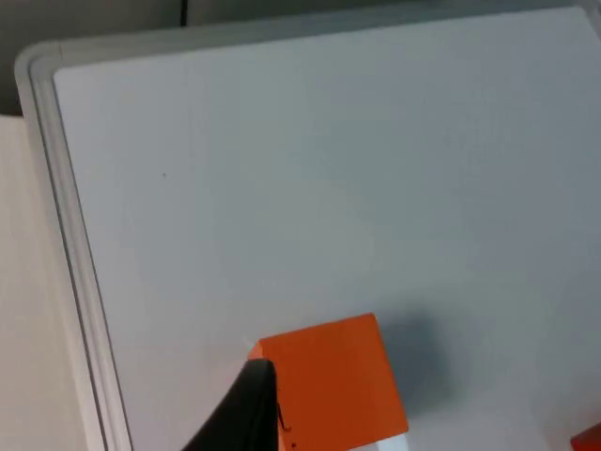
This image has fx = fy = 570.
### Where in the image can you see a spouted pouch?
No spouted pouch in view, so I can't say.

### Find an orange cube. Give the pixel, then the depth in centimetres.
column 329, row 385, 24 cm

